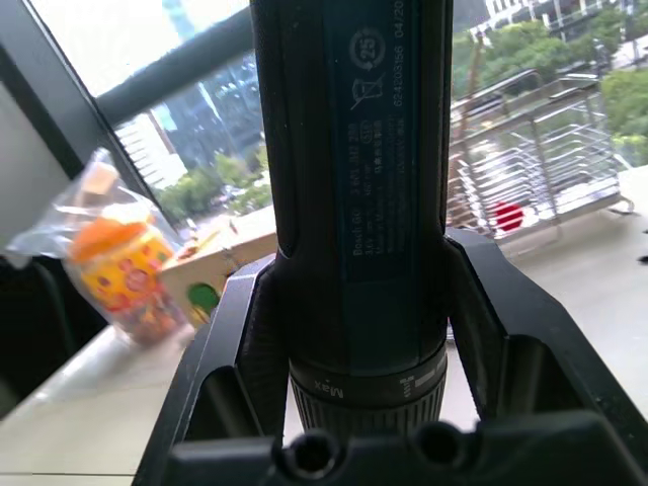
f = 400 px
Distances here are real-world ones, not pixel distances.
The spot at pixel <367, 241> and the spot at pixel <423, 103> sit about 1.0 inches from each other.
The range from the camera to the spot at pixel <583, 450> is 2.0 inches.
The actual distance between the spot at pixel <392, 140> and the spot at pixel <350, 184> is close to 0.4 inches.
